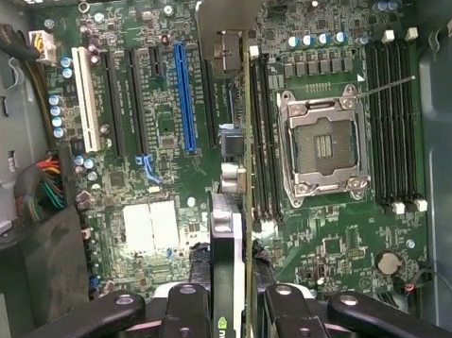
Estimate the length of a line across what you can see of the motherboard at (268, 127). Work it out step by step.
Real size ≈ 32.4 cm
Edge pixels: (58, 142), (419, 117)
Size in pixels = √((419 - 58)² + (142 - 117)²) = 362 px
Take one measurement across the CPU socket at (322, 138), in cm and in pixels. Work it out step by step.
Real size ≈ 8.6 cm
Edge pixels: (319, 99), (327, 194)
Size in pixels = √((327 - 319)² + (194 - 99)²) = 95 px
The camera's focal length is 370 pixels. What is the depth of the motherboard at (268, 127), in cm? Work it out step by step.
Distance = focal length × real size / size in pixels = 370 × 32.4 / 362 = 33.1 cm
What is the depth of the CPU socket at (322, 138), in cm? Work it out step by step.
Distance = focal length × real size / size in pixels = 370 × 8.6 / 95 = 33.5 cm
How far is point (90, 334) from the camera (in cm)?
8.4
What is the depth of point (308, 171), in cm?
33.3
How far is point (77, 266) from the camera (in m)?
0.293
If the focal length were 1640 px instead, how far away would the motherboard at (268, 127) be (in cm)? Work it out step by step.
Distance = focal length × real size / size in pixels = 1640 × 32.4 / 362 = 146.8 cm
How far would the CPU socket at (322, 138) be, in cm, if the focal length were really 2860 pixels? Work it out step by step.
Distance = focal length × real size / size in pixels = 2860 × 8.6 / 95 = 258.9 cm
